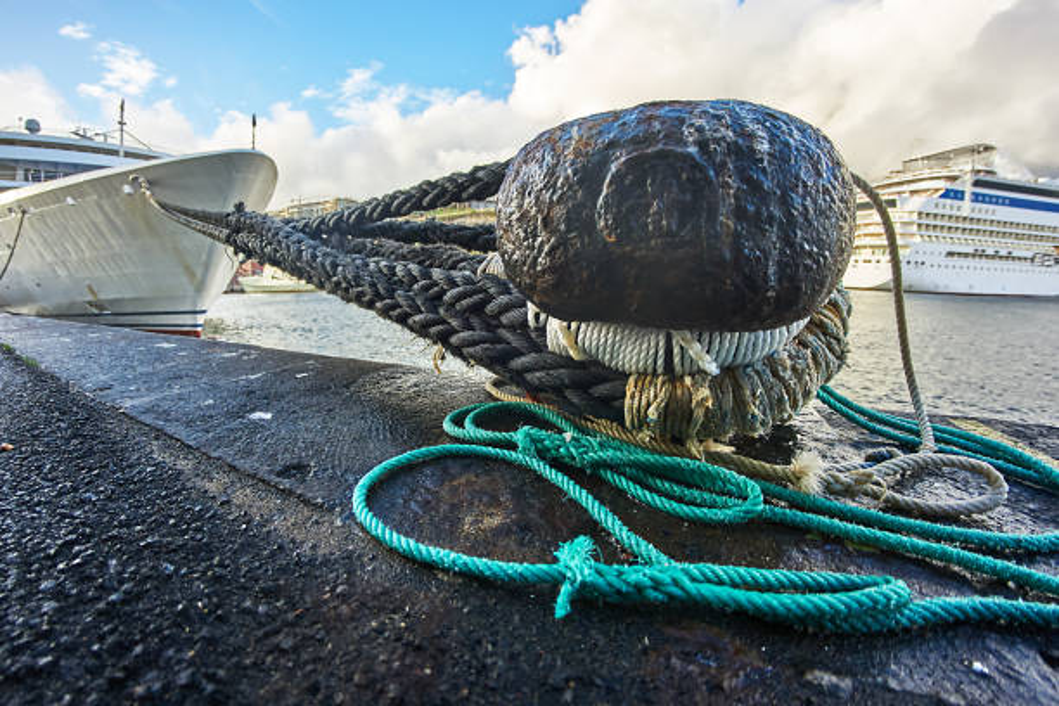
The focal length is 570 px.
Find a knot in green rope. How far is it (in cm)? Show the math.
Location: (573, 570)
Opposite edges: (561, 616), (584, 535)
Span in pixels = √((584 - 561)² + (616 - 535)²) = 84 px
Actual span ≈ 8.7 cm
Depth = focal length × actual span / span in pixels = 570 × 8.7 / 84 = 59.0 cm
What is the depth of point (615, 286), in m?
0.70
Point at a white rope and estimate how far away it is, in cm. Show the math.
Location: (661, 346)
Opposite edges: (530, 326), (783, 346)
Span in pixels = √((783 - 530)² + (346 - 326)²) = 254 px
Actual span ≈ 35.1 cm
Depth = focal length × actual span / span in pixels = 570 × 35.1 / 254 = 78.8 cm
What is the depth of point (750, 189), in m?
0.64
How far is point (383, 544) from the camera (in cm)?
66.1
